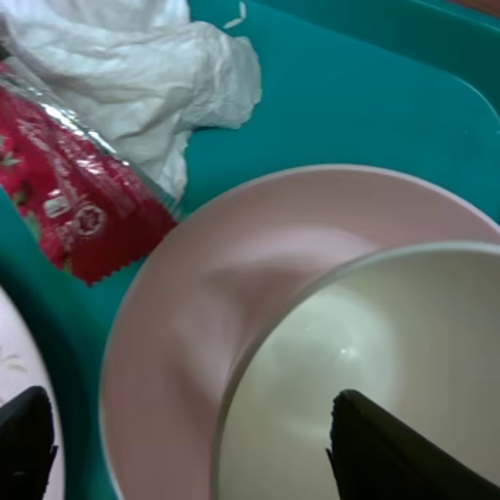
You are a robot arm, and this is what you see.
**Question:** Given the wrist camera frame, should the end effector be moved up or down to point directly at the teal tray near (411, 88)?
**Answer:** Up

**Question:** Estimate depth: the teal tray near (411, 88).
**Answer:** 0.161 m

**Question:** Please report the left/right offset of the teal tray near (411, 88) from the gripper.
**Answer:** Right: 0.079 m

